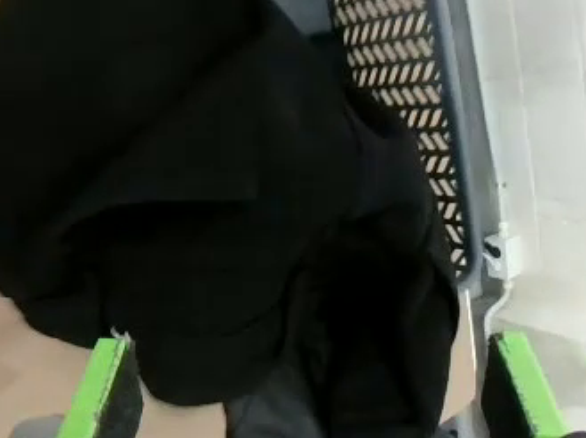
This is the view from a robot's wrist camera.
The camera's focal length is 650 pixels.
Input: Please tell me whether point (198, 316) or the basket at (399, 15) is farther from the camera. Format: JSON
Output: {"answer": "basket at (399, 15)"}
